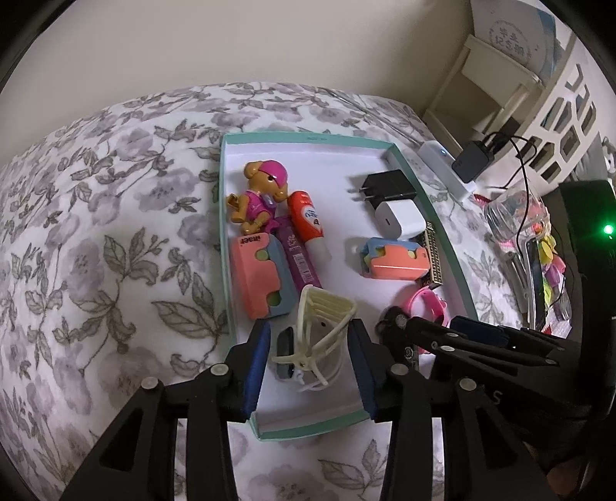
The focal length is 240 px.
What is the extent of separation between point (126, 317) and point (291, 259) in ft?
0.515

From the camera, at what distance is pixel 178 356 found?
15.8 cm

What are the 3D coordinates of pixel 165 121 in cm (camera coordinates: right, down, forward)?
(-21.3, -21.5, 26.1)

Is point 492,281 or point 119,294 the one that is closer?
point 119,294

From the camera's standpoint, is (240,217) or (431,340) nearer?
(431,340)

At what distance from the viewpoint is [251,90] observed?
33.3 cm

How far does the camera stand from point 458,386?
0.062 metres

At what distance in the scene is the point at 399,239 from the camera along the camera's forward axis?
231 mm

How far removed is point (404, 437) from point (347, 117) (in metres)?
0.416

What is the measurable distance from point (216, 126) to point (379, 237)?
26.2cm

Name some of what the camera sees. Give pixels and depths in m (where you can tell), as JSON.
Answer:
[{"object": "pink cap", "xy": [275, 171], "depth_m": 0.203}, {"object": "plain cream wall", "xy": [193, 42]}, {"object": "cream plastic slatted clip", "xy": [327, 320]}, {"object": "black plug adapter", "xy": [389, 187], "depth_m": 0.243}, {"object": "grey-floral white bedspread", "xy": [116, 231], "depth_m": 0.185}, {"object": "shallow teal-rimmed white cardboard tray", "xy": [350, 292]}]

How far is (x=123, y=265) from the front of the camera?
17.5 cm

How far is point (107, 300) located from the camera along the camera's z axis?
158mm

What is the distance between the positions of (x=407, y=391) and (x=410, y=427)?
0.016 m

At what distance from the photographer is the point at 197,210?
0.215 meters

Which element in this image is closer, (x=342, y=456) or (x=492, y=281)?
(x=342, y=456)

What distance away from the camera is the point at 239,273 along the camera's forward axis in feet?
0.583

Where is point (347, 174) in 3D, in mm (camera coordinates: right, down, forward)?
(49, -112, 274)
